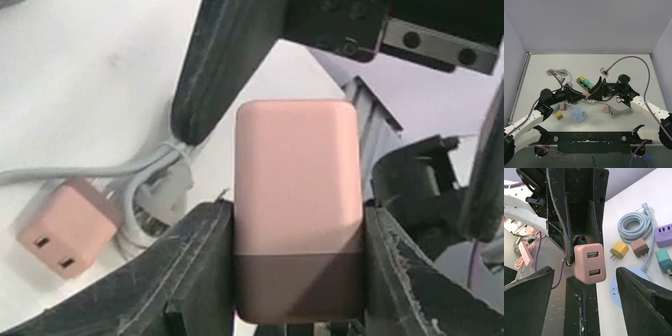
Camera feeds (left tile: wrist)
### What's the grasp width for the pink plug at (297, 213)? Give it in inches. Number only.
1.0

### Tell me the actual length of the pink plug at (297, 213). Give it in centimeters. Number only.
4.5

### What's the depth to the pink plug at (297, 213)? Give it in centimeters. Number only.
13.2

